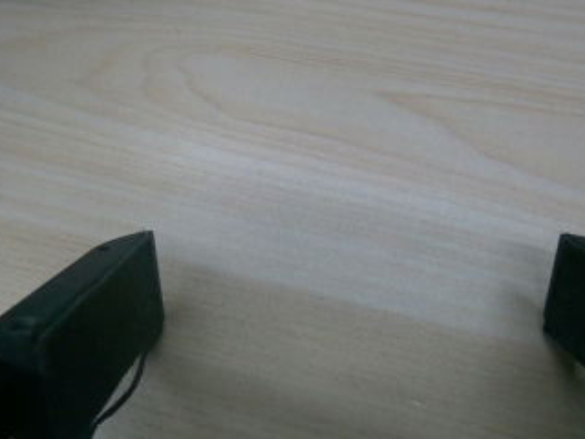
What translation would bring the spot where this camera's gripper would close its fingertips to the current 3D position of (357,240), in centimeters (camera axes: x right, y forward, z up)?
(0.3, -0.2, 0.1)

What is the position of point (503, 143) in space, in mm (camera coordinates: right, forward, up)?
(67, 121, 24)

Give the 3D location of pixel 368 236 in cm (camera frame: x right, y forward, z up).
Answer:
(2.1, 11.0, -0.5)

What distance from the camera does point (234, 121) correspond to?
13.1 centimetres

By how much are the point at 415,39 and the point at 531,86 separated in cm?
4.4

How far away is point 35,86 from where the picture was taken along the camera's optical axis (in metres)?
0.144

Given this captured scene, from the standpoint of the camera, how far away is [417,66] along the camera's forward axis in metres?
0.138

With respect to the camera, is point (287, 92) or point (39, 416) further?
point (287, 92)

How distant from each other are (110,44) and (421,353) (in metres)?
0.151

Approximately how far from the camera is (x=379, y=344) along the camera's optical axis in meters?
0.096

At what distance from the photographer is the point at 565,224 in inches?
4.24

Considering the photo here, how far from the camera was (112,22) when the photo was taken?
158 mm

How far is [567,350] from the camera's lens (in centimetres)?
8.3

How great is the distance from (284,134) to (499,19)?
99mm

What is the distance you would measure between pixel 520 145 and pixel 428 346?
7.1cm

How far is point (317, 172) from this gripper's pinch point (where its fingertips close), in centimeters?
2.4

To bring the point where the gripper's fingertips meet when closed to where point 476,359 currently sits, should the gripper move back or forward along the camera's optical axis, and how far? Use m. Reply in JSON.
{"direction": "back", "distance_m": 0.018}

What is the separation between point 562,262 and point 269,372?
6.8 centimetres

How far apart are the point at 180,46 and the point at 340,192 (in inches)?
3.38

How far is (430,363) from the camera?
9.4 cm

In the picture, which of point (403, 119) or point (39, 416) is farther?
point (403, 119)

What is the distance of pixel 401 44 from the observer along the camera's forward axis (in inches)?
5.66

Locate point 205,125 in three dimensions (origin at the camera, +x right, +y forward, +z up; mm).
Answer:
(-28, 131, 31)

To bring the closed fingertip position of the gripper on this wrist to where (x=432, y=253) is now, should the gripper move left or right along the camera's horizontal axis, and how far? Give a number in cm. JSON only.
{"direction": "right", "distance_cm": 2.3}

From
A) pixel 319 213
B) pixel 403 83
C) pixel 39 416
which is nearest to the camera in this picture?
pixel 39 416

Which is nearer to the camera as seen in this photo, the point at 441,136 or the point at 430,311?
the point at 430,311

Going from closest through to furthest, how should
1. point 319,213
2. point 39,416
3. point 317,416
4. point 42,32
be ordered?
point 39,416 < point 317,416 < point 319,213 < point 42,32
